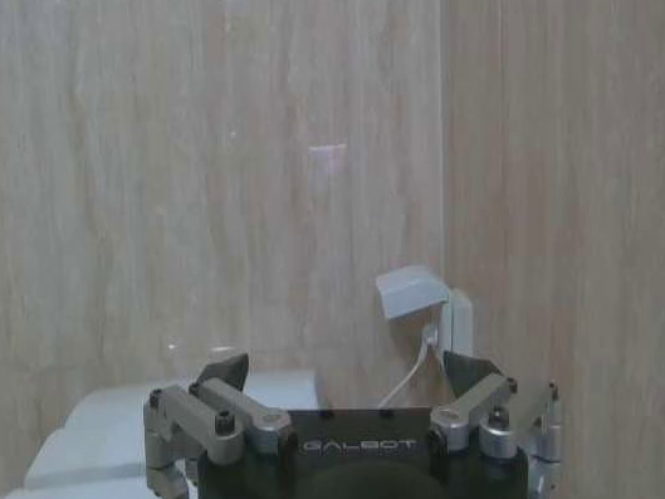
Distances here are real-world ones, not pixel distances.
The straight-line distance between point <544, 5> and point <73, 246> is 83.0 cm.
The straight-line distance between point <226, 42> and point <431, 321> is 53.4 cm.
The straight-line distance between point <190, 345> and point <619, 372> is 70.1 cm.
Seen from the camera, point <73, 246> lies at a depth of 77.7 cm.
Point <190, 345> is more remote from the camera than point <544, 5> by 35.6 cm.
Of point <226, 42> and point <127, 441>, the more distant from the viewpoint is point <226, 42>.
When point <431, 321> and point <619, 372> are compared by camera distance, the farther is point <431, 321>.
